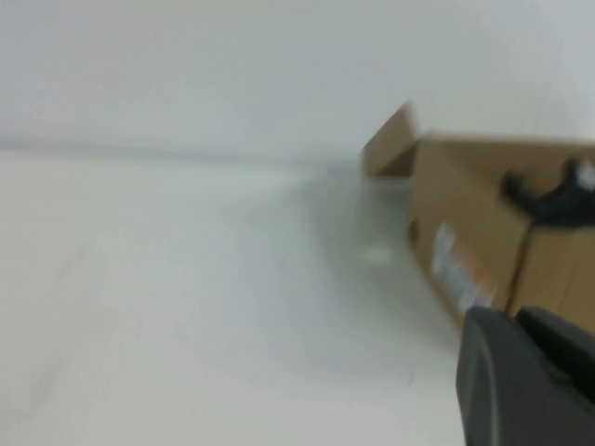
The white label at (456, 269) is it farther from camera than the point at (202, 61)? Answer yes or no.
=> no
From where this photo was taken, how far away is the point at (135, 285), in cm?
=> about 46.8 cm
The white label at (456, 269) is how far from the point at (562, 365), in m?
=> about 0.389 m
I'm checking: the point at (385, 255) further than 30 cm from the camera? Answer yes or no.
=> yes
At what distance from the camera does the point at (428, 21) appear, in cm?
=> about 70.4 cm
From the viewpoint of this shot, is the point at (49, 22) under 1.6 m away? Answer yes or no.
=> yes
